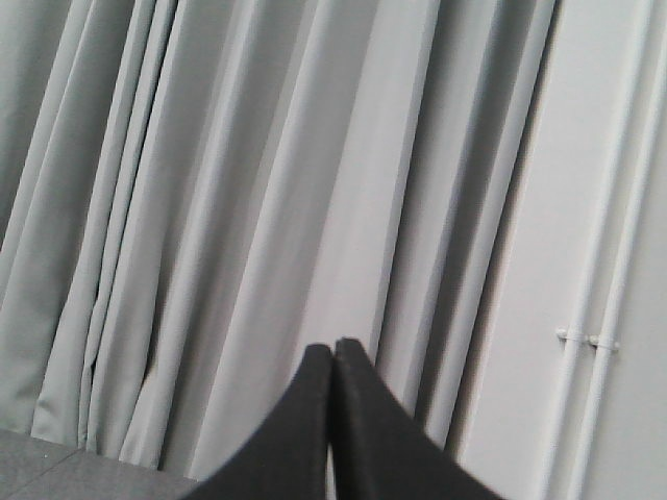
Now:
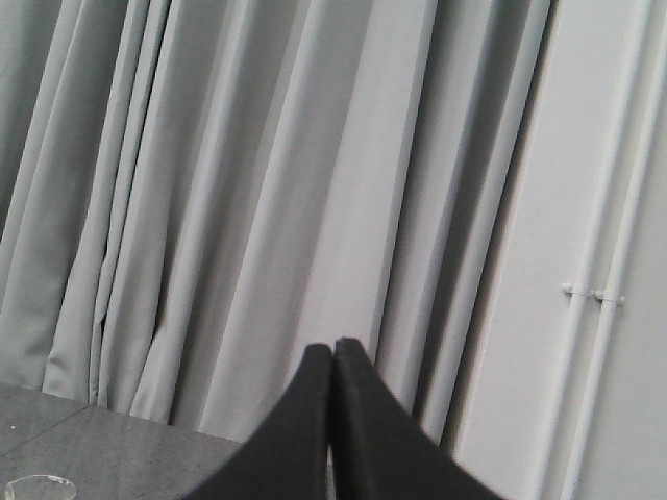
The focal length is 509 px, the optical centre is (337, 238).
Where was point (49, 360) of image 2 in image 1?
[38, 404]
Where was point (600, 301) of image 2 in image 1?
[595, 347]
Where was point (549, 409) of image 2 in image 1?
[545, 459]
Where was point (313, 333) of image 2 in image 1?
hidden
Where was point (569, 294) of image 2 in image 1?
[563, 339]
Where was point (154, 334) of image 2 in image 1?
[146, 375]
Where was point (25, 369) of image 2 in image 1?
[13, 414]
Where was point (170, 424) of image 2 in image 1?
[160, 469]
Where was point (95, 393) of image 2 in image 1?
[84, 437]
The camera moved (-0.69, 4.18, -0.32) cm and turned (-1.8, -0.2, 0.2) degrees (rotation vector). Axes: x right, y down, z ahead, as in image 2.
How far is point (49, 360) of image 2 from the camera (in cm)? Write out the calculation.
Same point in image 1: (38, 404)
Lens distortion: small
Corrected for the turn = (38, 404) rotated by (1.8, 0.2, -0.2) degrees = (44, 387)
Parallax in y = 387 - 360 = 27 px
Pixels from centre = 387 - 238 = 149 px
Depth = (focal length * move down - pixels from centre * move ahead) / parallax = (509 * 4.18 - 149 * (-0.32)) / 27 = (2127.62 - (-47.68)) / 27 = 2175.3 / 27 = 80.6 cm
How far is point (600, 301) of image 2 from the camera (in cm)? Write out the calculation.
Same point in image 1: (595, 347)
Lens distortion: small
Corrected for the turn = (595, 347) rotated by (1.8, 0.2, -0.2) degrees = (596, 330)
Parallax in y = 330 - 301 = 29 px
Pixels from centre = 330 - 238 = 92 px
Depth = (focal length * move down - pixels from centre * move ahead) / parallax = (509 * 4.18 - 92 * (-0.32)) / 29 = (2127.62 - (-29.44)) / 29 = 2157.06 / 29 = 74.4 cm
